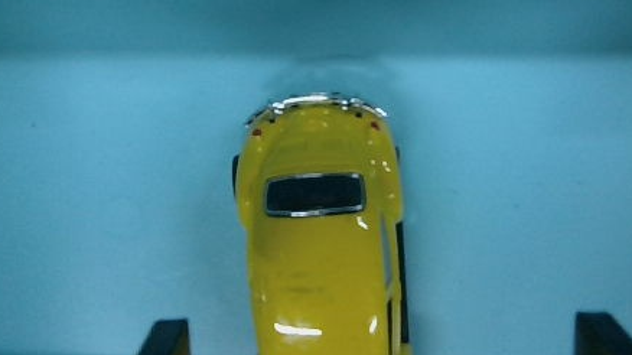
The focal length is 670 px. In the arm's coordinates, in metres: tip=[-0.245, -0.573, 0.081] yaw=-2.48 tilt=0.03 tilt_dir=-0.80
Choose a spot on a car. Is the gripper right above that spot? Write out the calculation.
Car: at (318, 192)
Spot straight below the gripper: (373, 300)
Error right in the picture ≈ -0.015 m
Error up in the picture ≈ 0.029 m
Picture right, in the arm's axes = (cos(yaw), sin(yaw)) = (cos(-2.48), sin(-2.48)) = (-0.789, -0.614)
Picture up, in the arm's axes = (-sin(yaw), cos(yaw)) = (0.614, -0.789)
Move = error right · picture right + error up · picture up = -0.015 · (-0.789, -0.614) + 0.029 · (0.614, -0.789) = (0.030, -0.014) m
Target = tip + move = (-0.245, -0.573) + (0.030, -0.014) = (-0.215, -0.587) m
Length of the move = √(0.030² + (-0.014)²) = 0.033 m
Lined up (within 0.02 m)? 0.033 ≥ 0.02, so no
